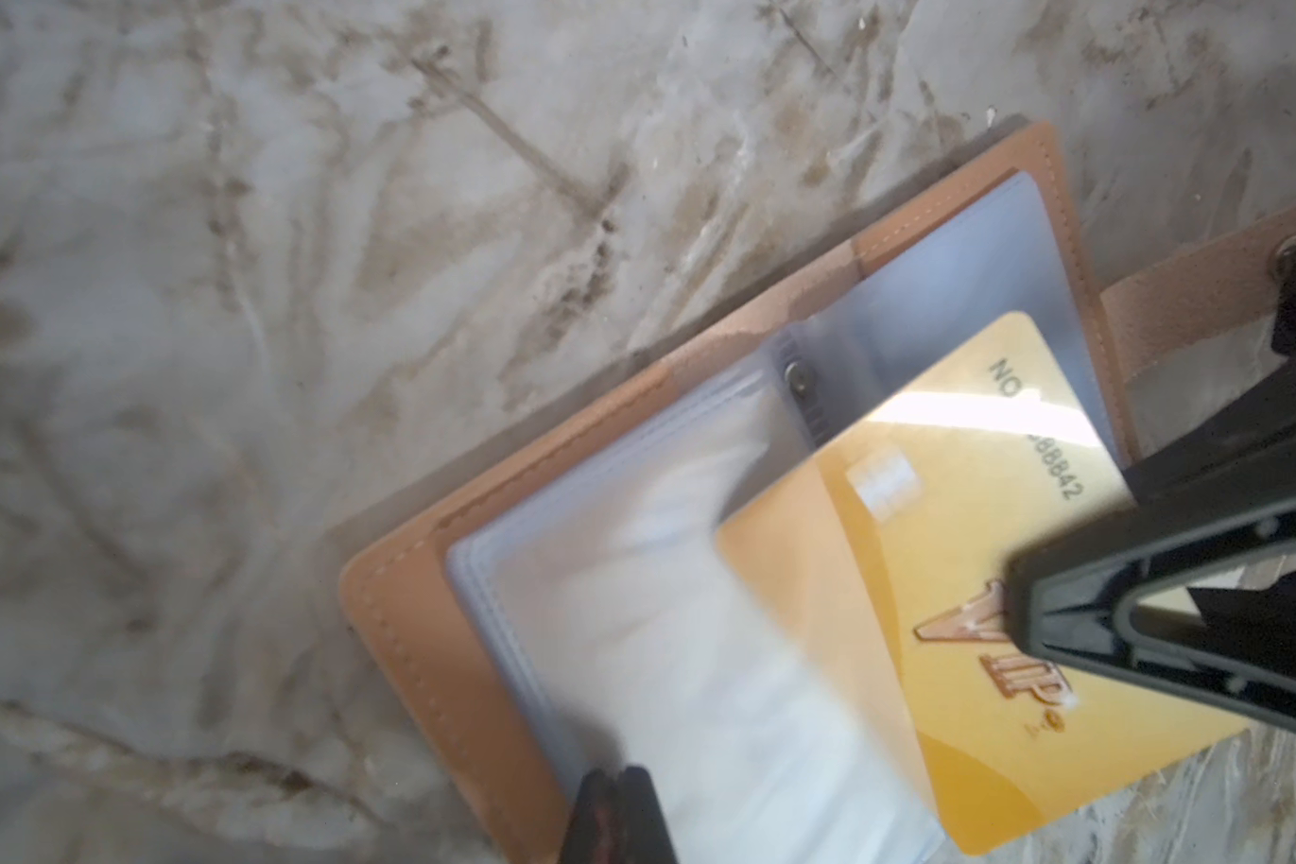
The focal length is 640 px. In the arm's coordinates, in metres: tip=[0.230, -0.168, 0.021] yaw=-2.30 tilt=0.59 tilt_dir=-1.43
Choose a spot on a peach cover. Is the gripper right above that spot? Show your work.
Peach cover: pixel (406, 639)
Going straight down, the gripper lands at: (590, 770)
Gap right in the image ≈ -0.028 m
Gap up in the image ≈ 0.024 m
Image right, in the arm's axes = (cos(yaw), sin(yaw)) = (cos(-2.30), sin(-2.30)) = (-0.666, -0.746)
Image up, in the arm's axes = (-sin(yaw), cos(yaw)) = (0.746, -0.666)
Move = gap right × image right + gap up × image up = -0.028 × (-0.666, -0.746) + 0.024 × (0.746, -0.666) = (0.037, 0.005) m
New position = tip + move = (0.230, -0.168) + (0.037, 0.005) = (0.267, -0.163) m
Length of the move = √(0.037² + 0.005²) = 0.037 m
Lined up (within 0.02 m)? 0.037 ≥ 0.02, so no
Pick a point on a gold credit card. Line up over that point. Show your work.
Gold credit card: pixel (977, 540)
Going straight down, the gripper lands at: (590, 770)
Gap right in the image ≈ 0.057 m
Gap up in the image ≈ 0.035 m
Image right, in the arm's axes = (cos(yaw), sin(yaw)) = (cos(-2.30), sin(-2.30)) = (-0.666, -0.746)
Image up, in the arm's axes = (-sin(yaw), cos(yaw)) = (0.746, -0.666)
Move = gap right × image right + gap up × image up = 0.057 × (-0.666, -0.746) + 0.035 × (0.746, -0.666) = (-0.012, -0.066) m
New position = tip + move = (0.230, -0.168) + (-0.012, -0.066) = (0.218, -0.234) m
Length of the move = √((-0.012)² + (-0.066)²) = 0.067 m
Lined up to begin with (within 0.02 m)? 0.067 ≥ 0.02, so no
